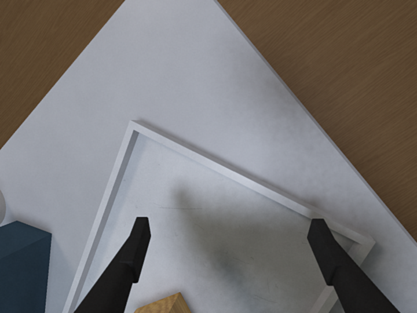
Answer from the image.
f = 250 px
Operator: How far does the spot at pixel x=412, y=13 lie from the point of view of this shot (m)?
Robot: 0.721 m
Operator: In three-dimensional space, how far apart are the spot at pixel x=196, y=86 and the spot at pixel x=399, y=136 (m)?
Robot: 0.843 m
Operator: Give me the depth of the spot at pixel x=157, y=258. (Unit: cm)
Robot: 20.4 cm
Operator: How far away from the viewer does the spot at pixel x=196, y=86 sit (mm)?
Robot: 181 mm
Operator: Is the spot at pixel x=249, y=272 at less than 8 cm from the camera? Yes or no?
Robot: No
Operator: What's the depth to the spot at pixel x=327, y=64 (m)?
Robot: 0.793 m
